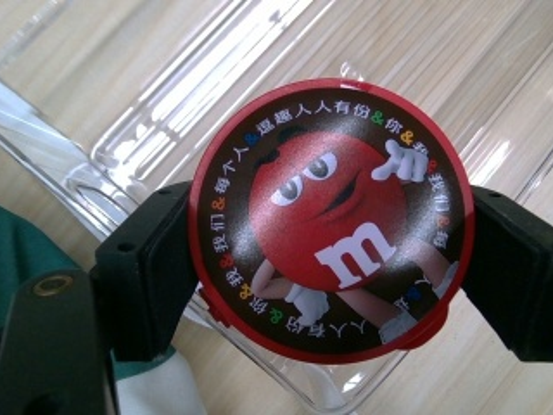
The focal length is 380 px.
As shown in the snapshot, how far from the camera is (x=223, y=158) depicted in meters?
0.088

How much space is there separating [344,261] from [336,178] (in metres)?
0.019

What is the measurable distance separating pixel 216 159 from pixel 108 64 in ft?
0.502

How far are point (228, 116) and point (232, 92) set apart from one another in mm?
14

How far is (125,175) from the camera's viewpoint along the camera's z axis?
0.655 ft

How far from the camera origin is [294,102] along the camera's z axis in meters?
0.086

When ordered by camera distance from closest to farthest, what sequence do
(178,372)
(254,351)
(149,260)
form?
(149,260)
(178,372)
(254,351)

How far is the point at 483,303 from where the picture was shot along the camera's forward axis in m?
0.087

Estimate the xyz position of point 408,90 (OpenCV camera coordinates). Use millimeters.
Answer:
(74, -65, 205)

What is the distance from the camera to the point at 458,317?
0.195 meters

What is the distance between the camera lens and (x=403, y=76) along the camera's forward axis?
0.205 metres

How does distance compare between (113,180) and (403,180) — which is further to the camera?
(113,180)

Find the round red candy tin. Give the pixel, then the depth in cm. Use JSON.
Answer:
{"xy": [330, 218], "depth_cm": 8.5}

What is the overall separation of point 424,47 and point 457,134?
0.172 ft

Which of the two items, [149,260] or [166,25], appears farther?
[166,25]

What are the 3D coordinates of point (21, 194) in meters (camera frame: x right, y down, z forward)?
(-0.129, -0.007, 0.198)

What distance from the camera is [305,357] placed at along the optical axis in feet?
0.274

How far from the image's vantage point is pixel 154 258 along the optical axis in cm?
7.3
